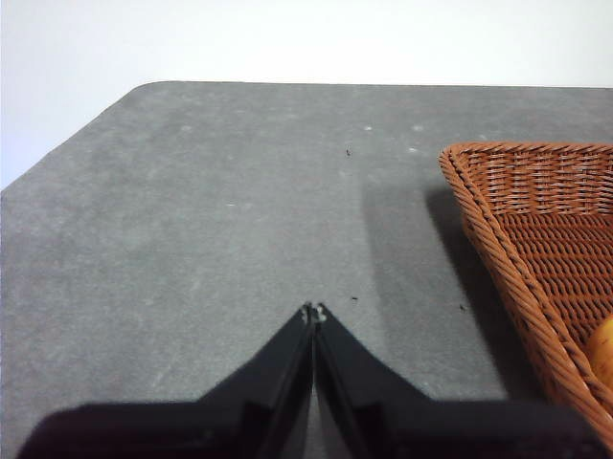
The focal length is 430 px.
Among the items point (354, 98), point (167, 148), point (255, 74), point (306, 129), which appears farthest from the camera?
point (255, 74)

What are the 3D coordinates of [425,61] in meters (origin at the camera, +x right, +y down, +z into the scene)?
(0.183, -0.277, 0.716)

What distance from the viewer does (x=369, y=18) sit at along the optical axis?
682 millimetres

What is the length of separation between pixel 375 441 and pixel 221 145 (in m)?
0.496

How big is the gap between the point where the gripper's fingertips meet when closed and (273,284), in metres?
0.188

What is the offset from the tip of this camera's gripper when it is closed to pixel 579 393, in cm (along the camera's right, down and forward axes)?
(10.3, 3.6, 3.6)

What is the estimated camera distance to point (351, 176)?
46.0 cm

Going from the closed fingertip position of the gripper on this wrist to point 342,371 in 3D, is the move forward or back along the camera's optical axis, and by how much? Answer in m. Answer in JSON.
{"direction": "back", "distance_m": 0.044}

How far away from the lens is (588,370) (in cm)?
17.6

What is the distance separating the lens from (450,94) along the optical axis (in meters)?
0.691

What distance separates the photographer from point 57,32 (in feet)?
2.245

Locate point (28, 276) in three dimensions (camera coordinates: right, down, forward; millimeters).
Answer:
(-212, 35, 324)

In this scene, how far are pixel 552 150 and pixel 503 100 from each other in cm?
33.2

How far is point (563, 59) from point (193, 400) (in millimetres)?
761

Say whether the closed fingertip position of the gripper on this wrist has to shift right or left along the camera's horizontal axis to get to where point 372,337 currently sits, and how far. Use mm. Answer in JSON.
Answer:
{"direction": "right", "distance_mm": 37}

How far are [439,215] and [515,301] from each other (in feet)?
0.605

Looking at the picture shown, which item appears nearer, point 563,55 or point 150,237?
point 150,237

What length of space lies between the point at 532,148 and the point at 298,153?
0.246 meters

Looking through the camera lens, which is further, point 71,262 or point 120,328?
point 71,262

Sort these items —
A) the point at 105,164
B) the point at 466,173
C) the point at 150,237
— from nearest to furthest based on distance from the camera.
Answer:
the point at 466,173 < the point at 150,237 < the point at 105,164

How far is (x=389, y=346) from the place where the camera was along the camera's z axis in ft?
0.888

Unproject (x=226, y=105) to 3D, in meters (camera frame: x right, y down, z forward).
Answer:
(-0.129, -0.185, 0.644)

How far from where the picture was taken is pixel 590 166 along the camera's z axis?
375 mm

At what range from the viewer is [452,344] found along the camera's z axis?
0.894ft

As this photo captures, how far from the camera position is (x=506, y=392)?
24.4 centimetres

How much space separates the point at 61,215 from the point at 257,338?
0.787 ft
